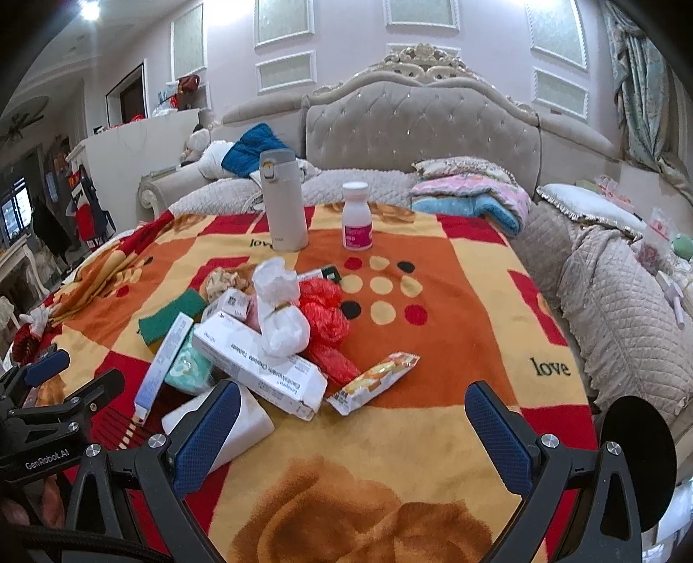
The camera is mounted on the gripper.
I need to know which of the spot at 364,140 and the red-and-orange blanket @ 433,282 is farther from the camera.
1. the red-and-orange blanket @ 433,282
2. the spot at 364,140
2. the spot at 364,140
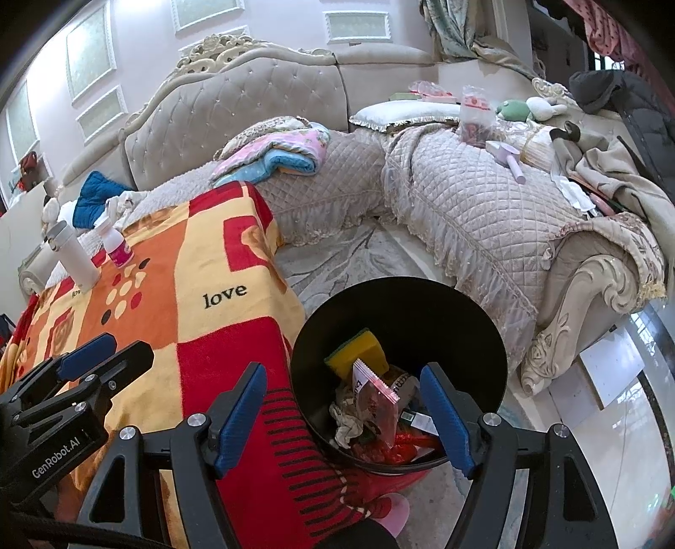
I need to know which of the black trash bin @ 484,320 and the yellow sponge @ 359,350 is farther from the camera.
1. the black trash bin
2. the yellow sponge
2. the yellow sponge
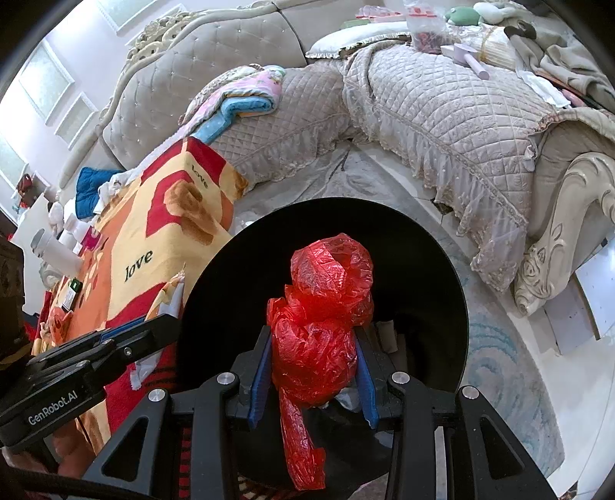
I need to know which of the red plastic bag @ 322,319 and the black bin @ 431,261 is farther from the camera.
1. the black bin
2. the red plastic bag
1. the black bin
